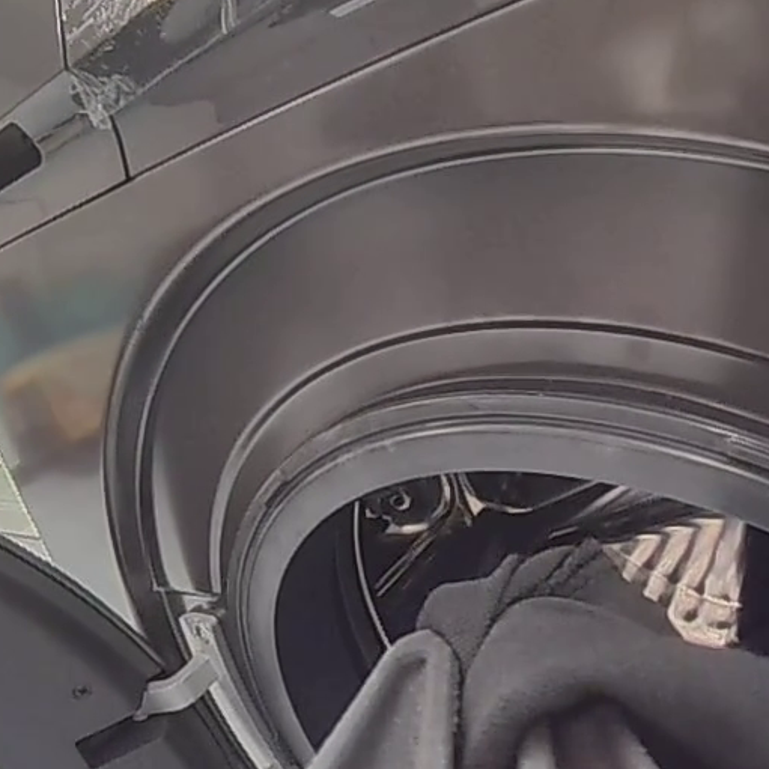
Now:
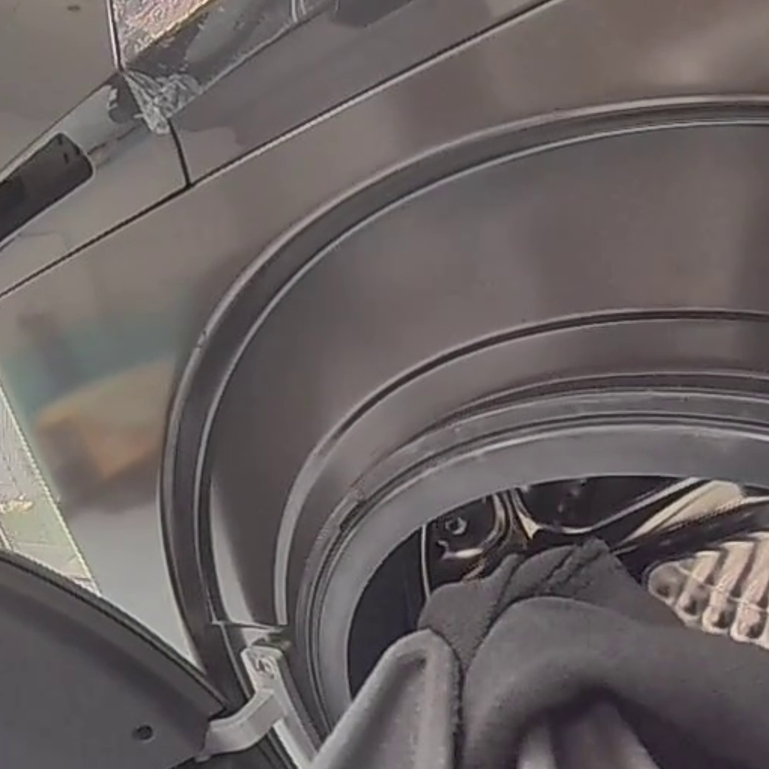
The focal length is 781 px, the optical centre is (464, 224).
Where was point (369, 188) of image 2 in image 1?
[292, 193]
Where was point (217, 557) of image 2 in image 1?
[159, 526]
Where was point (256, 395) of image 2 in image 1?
[193, 377]
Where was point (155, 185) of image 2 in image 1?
[100, 176]
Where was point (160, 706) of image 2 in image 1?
[101, 667]
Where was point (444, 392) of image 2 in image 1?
[362, 384]
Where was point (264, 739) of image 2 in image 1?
[199, 701]
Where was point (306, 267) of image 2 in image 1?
[237, 261]
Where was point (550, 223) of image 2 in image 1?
[456, 235]
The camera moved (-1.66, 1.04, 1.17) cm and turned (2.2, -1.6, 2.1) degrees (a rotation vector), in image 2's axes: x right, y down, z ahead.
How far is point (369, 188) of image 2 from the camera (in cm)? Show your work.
In image 1: (292, 193)
Lens distortion: small
With the camera's turn undone = (292, 193) rotated by (-2.2, 1.6, -2.1) degrees = (314, 229)
Shift in x = 314 - 369 = -55 px
Pixels from centre = 314 - 464 = -150 px
Depth = (focal length × move right - pixels from centre × move ahead) / shift = (781 × (-1.66) - (-150) × 1.17) / (-55) = (-1296.46 - (-175.5)) / (-55) = -1120.96 / (-55) = 20.4 cm
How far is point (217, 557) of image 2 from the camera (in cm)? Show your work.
In image 1: (159, 526)
Lens distortion: too large to triangulate
Depth ≈ 29.8 cm
